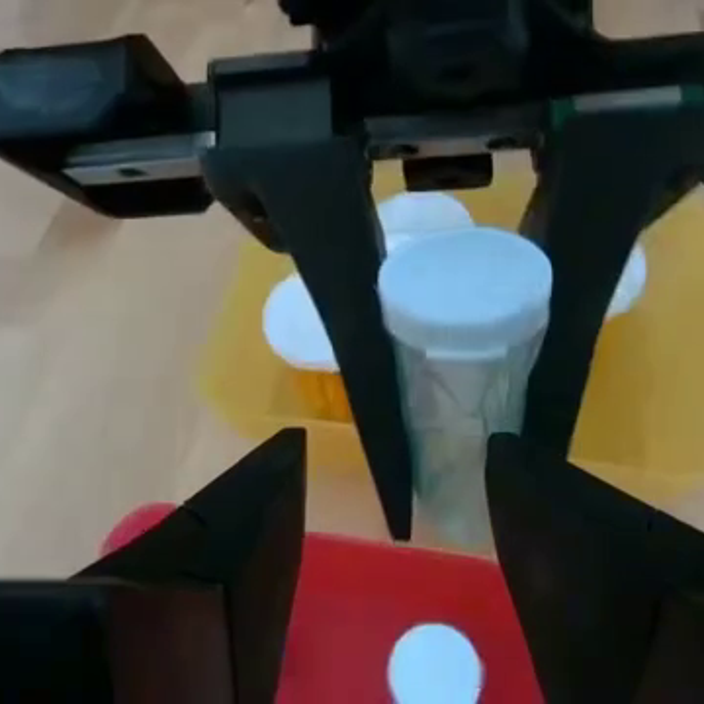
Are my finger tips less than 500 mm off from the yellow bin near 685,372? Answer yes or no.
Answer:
yes
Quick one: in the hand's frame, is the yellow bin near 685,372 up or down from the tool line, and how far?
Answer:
0.037 m down
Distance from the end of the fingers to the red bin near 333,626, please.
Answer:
approx. 0.105 m
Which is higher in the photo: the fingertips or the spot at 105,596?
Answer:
the fingertips
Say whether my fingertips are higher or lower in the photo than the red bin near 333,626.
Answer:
higher
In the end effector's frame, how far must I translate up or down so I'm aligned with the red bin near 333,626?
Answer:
0.088 m down
